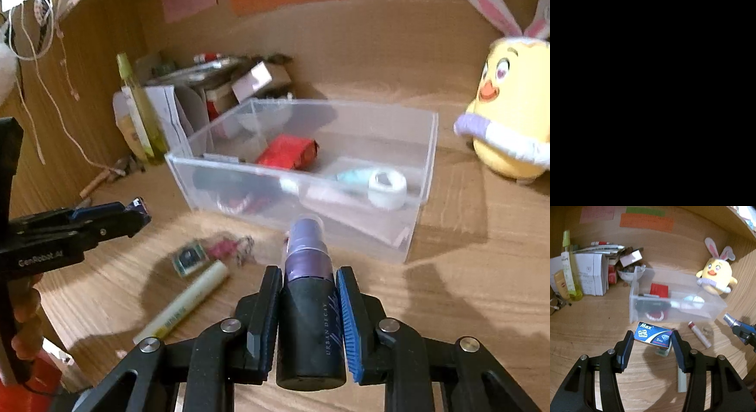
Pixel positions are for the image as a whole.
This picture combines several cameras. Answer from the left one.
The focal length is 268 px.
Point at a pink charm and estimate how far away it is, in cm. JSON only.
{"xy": [224, 248], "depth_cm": 24.8}
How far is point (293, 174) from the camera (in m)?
0.197
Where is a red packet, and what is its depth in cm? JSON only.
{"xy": [286, 151], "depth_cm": 32.4}
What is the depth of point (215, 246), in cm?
25.1
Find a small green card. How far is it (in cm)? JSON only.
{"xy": [188, 257], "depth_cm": 23.3}
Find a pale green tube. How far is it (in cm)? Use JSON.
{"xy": [185, 302], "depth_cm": 19.6}
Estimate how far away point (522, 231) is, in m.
0.205
